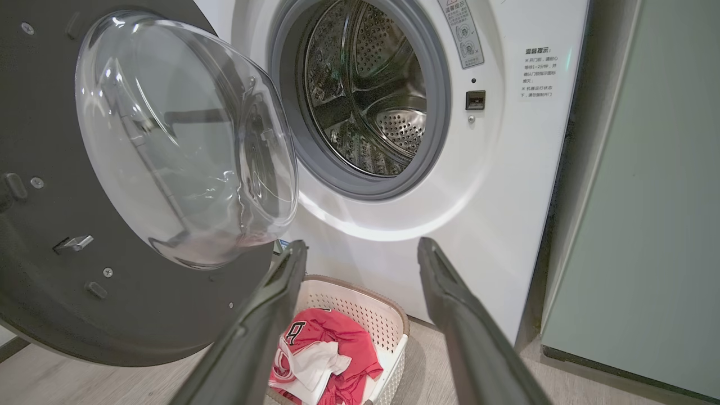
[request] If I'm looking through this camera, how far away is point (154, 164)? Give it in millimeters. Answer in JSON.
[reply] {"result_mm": 237}
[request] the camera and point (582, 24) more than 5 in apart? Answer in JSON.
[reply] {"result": true}
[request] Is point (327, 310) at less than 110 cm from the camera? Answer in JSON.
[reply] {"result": true}
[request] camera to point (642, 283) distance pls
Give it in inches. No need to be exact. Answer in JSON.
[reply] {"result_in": 13}
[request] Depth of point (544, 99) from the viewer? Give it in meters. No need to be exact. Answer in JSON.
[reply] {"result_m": 0.28}
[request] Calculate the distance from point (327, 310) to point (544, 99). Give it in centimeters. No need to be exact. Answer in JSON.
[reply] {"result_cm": 53}
